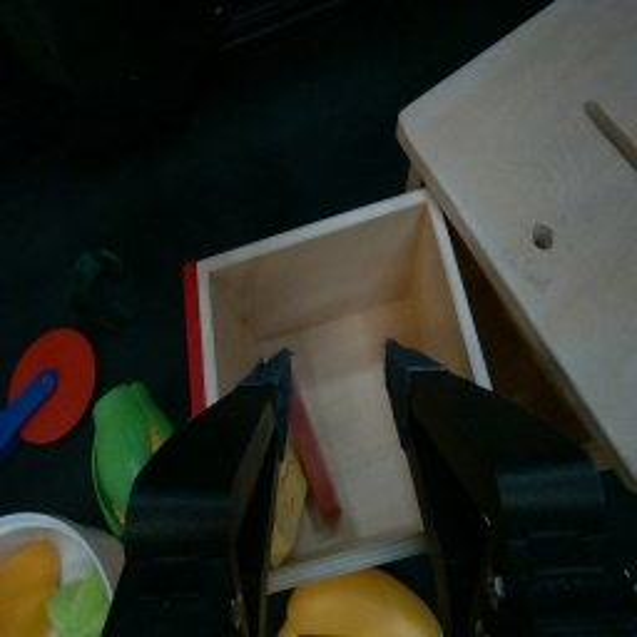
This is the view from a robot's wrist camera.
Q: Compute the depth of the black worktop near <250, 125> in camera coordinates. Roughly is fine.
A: It's 0.34 m away.
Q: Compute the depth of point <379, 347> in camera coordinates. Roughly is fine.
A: It's 0.26 m away.
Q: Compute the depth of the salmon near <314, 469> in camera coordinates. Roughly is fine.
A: It's 0.23 m away.
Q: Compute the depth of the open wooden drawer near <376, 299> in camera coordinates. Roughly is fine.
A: It's 0.26 m away.
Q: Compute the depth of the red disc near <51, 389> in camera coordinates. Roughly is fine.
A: It's 0.26 m away.
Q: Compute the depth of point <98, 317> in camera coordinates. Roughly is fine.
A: It's 0.27 m away.
